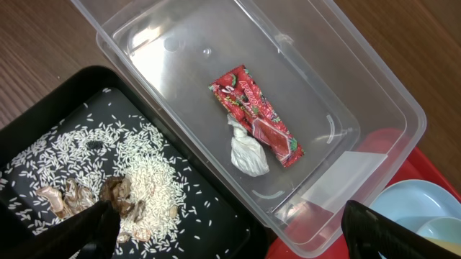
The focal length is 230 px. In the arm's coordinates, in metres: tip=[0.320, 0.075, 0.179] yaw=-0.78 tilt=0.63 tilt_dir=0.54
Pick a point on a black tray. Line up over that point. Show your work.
Black tray: at (235, 234)
Where the gripper would land: (201, 181)
Gap right in the picture ≈ 0.043 m
Gap up in the picture ≈ -0.063 m
Picture right, in the arm's axes = (cos(yaw), sin(yaw)) = (cos(-0.78), sin(-0.78)) = (0.711, -0.703)
Picture up, in the arm's axes = (-sin(yaw), cos(yaw)) = (0.703, 0.711)
Move = gap right · picture right + gap up · picture up = 0.043 · (0.711, -0.703) + (-0.063) · (0.703, 0.711) = (-0.014, -0.075) m
New position = tip + move = (0.320, 0.075) + (-0.014, -0.075) = (0.306, 0.000) m
Length of the move = √((-0.014)² + (-0.075)²) = 0.076 m
Lined up already (within 0.02 m)? 0.076 ≥ 0.02, so no
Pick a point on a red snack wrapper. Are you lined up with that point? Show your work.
Red snack wrapper: at (235, 90)
Where the gripper would land: (201, 181)
Gap right in the picture ≈ 0.037 m
Gap up in the picture ≈ 0.108 m
Picture right, in the arm's axes = (cos(yaw), sin(yaw)) = (cos(-0.78), sin(-0.78)) = (0.711, -0.703)
Picture up, in the arm's axes = (-sin(yaw), cos(yaw)) = (0.703, 0.711)
Move = gap right · picture right + gap up · picture up = 0.037 · (0.711, -0.703) + 0.108 · (0.703, 0.711) = (0.102, 0.051) m
New position = tip + move = (0.320, 0.075) + (0.102, 0.051) = (0.422, 0.126) m
Length of the move = √(0.102² + 0.051²) = 0.114 m
Lined up (within 0.02 m)? 0.114 ≥ 0.02, so no
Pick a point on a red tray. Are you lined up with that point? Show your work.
Red tray: at (418, 168)
Where the gripper would land: (201, 181)
Gap right in the picture ≈ 0.313 m
Gap up in the picture ≈ 0.016 m
Picture right, in the arm's axes = (cos(yaw), sin(yaw)) = (cos(-0.78), sin(-0.78)) = (0.711, -0.703)
Picture up, in the arm's axes = (-sin(yaw), cos(yaw)) = (0.703, 0.711)
Move = gap right · picture right + gap up · picture up = 0.313 · (0.711, -0.703) + 0.016 · (0.703, 0.711) = (0.234, -0.209) m
New position = tip + move = (0.320, 0.075) + (0.234, -0.209) = (0.554, -0.134) m
Length of the move = √(0.234² + (-0.209)²) = 0.314 m
Lined up (within 0.02 m)? 0.314 ≥ 0.02, so no
